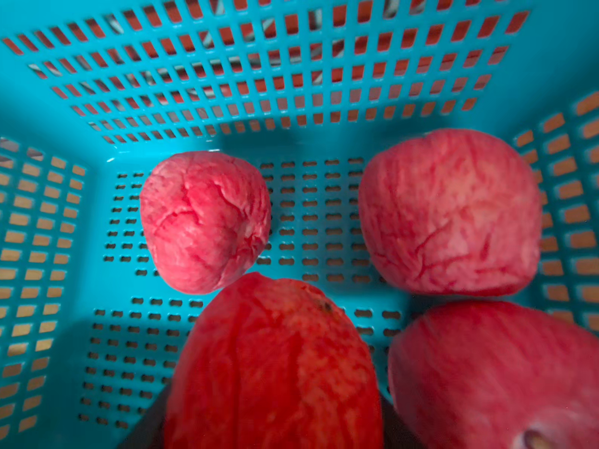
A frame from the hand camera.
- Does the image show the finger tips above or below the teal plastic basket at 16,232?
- below
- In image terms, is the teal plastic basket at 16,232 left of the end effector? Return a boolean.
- true
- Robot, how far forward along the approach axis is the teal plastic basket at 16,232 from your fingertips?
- 76 mm
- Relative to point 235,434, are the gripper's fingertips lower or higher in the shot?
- higher
